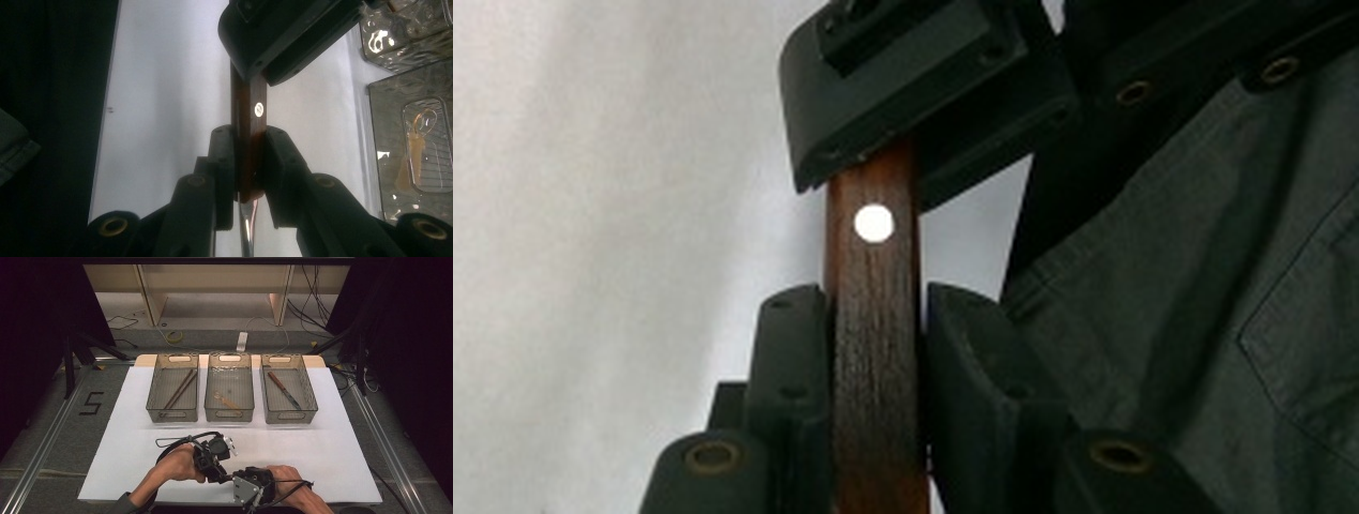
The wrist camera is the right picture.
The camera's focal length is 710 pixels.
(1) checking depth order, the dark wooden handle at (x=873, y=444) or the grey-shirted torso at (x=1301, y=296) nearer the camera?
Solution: dark wooden handle
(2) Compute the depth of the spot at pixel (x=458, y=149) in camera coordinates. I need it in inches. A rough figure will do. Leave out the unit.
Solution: 5
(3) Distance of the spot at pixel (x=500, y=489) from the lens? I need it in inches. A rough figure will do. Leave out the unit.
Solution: 5
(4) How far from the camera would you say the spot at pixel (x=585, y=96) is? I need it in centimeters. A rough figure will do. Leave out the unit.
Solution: 15
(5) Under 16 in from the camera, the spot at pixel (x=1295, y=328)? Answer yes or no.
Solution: Yes
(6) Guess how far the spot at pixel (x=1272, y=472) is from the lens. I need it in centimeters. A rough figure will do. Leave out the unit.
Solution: 25
